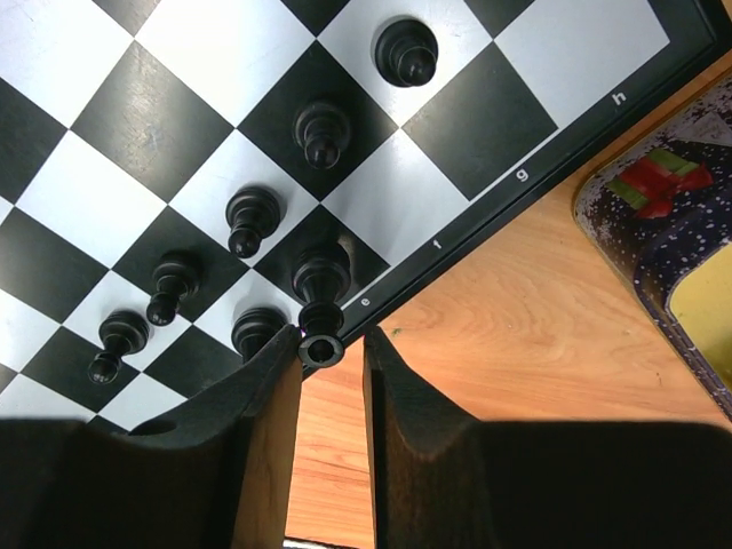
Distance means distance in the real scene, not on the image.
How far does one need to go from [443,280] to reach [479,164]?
54 millimetres

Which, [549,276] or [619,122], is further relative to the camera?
[549,276]

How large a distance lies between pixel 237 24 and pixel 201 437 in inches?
3.86

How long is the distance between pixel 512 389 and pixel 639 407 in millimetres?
64

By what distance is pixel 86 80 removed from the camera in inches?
4.80

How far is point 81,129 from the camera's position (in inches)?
5.06

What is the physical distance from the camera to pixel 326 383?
0.684 ft

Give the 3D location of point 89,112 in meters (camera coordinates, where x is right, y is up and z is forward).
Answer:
(-0.073, 0.043, 0.126)

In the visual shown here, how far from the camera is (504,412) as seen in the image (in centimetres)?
22.5

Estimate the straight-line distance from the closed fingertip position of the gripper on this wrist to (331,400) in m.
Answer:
0.075

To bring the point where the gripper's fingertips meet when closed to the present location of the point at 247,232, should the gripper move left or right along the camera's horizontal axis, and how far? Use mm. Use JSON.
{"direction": "left", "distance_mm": 21}

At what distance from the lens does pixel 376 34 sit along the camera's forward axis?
12.1cm

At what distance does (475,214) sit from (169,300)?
0.094 metres

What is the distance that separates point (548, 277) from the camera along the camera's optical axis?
0.186 meters

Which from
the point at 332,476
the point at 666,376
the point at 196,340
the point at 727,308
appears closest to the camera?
the point at 196,340

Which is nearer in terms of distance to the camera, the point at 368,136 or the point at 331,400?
the point at 368,136

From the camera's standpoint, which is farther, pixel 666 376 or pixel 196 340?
pixel 666 376

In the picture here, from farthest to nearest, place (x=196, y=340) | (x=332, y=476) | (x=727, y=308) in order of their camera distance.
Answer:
(x=332, y=476), (x=727, y=308), (x=196, y=340)

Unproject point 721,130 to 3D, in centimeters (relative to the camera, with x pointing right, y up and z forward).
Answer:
(9.7, 3.9, 13.5)

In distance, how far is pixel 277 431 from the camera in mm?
99

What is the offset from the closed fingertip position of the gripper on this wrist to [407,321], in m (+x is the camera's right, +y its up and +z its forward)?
(0.026, 0.000, 0.044)

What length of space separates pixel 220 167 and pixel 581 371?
0.558 feet

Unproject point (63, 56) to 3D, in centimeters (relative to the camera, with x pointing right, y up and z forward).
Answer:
(-7.5, 5.4, 11.9)

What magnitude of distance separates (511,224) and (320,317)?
7.9 centimetres

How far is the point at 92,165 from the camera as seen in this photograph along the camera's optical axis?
0.134 m

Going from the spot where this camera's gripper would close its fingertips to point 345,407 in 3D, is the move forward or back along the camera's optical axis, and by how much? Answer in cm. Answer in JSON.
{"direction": "forward", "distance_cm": 6.8}

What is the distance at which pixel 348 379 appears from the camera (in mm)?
208
